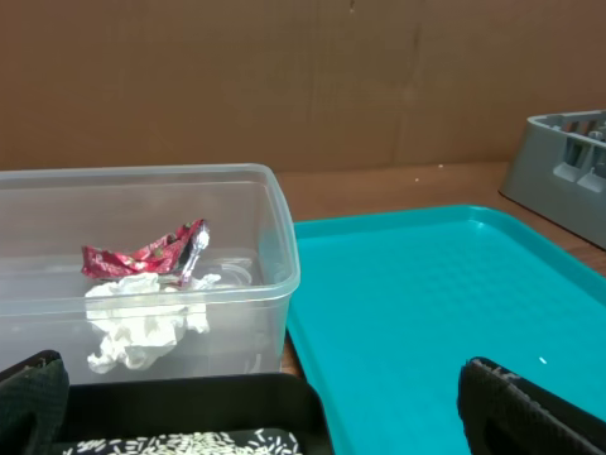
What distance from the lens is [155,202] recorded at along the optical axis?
0.358 meters

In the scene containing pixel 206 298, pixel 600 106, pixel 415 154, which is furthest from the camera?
pixel 600 106

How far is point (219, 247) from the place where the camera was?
1.294ft

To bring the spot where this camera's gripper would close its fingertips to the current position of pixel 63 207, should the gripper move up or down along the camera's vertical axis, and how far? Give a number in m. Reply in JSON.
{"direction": "up", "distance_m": 0.051}

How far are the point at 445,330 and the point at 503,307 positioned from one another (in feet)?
0.220

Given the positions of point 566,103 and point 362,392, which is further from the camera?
point 566,103

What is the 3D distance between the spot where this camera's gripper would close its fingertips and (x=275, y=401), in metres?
0.169

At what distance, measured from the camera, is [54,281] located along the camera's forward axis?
35.8cm

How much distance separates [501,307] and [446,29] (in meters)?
0.397

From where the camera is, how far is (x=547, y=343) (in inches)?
13.42

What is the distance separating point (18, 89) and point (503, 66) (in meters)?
0.670

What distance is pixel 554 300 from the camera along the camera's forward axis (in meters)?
0.390

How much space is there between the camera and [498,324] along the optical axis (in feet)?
1.167

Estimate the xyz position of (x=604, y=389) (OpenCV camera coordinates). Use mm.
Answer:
(210, 114, 305)

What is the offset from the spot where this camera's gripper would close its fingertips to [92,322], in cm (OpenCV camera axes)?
(-10.5, 1.8, 11.9)

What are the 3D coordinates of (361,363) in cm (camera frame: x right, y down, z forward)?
(4.3, 10.1, 31.0)

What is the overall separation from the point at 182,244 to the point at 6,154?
0.390 m

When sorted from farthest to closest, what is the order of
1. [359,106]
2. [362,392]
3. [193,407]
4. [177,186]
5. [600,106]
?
[600,106], [359,106], [177,186], [362,392], [193,407]

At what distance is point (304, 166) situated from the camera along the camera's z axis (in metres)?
0.626

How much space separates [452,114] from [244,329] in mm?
536

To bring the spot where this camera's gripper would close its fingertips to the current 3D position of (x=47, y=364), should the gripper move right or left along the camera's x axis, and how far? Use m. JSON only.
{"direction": "left", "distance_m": 0.044}

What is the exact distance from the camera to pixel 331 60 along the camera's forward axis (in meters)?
0.557

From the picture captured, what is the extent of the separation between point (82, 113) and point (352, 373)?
466 millimetres

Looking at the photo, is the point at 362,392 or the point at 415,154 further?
the point at 415,154

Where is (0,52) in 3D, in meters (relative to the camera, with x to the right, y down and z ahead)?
(-0.366, -0.212, 0.461)

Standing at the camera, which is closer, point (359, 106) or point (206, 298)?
point (206, 298)

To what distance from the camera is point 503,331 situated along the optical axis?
34.9 cm
